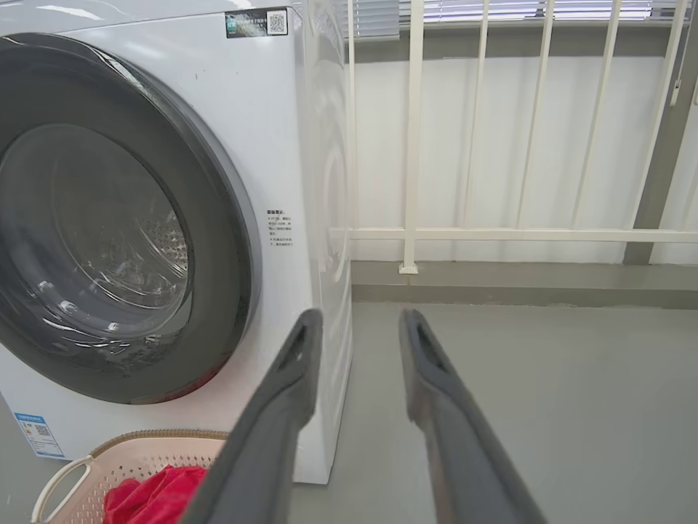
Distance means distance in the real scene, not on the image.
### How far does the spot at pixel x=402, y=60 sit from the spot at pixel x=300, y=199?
42.0 inches.

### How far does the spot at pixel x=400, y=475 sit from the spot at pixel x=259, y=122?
25.4 inches.

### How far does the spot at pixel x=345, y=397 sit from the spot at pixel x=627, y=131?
54.3 inches.

